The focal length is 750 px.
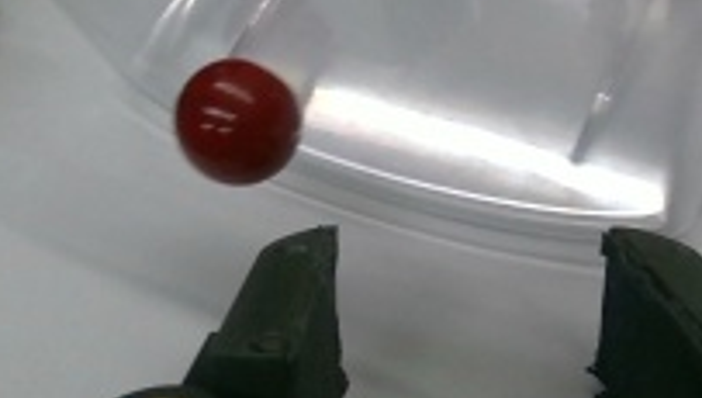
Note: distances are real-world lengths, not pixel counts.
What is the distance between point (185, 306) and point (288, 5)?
0.077 m

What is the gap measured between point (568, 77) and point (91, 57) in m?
0.109

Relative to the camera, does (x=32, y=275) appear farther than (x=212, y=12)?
No

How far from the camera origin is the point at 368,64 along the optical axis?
160mm

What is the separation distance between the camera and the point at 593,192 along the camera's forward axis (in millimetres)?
129

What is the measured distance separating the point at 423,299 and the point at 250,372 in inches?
2.41

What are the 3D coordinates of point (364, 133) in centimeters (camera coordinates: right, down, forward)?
(0.3, -1.3, 14.9)

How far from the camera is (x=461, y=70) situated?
15.3 centimetres

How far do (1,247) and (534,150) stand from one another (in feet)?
0.344

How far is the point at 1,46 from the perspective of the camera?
192mm

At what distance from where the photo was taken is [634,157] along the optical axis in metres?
0.131

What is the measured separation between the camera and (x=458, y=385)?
114 mm

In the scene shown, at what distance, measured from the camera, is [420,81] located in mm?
154

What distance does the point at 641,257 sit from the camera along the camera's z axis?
8.2 cm

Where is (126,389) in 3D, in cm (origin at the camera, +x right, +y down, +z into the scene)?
(-3.7, 3.2, 12.8)

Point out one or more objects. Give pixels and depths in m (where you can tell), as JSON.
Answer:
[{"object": "red ball handle", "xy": [240, 122], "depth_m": 0.097}, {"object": "clear drawer", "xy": [458, 36]}]

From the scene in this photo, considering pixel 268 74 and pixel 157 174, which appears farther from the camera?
pixel 157 174

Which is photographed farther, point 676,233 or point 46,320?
point 46,320
